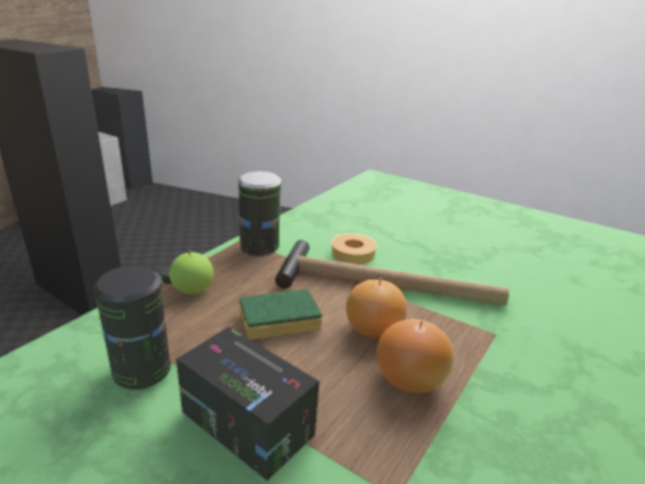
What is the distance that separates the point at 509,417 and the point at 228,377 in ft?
0.962

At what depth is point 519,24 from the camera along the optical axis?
8.138 feet

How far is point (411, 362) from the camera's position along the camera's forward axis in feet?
1.635

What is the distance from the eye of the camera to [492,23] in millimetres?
2510

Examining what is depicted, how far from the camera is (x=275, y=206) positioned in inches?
29.62

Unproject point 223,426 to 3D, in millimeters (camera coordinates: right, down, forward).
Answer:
(-91, 170, 434)

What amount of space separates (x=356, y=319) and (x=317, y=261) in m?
0.161

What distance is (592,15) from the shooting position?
2.388 m

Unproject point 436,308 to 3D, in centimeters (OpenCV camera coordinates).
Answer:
(15.2, 9.2, 68.6)

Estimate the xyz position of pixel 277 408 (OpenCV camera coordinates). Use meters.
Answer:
(-0.038, 0.140, 0.403)

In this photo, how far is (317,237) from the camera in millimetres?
857

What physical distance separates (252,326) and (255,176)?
269 millimetres

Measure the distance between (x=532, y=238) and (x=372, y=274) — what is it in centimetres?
34.5

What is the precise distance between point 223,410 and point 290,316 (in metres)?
0.191

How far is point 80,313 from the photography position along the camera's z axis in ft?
6.787

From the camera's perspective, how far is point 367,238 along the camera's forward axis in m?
0.821

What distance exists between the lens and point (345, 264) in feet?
2.380

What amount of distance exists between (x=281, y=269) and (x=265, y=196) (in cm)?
11.4
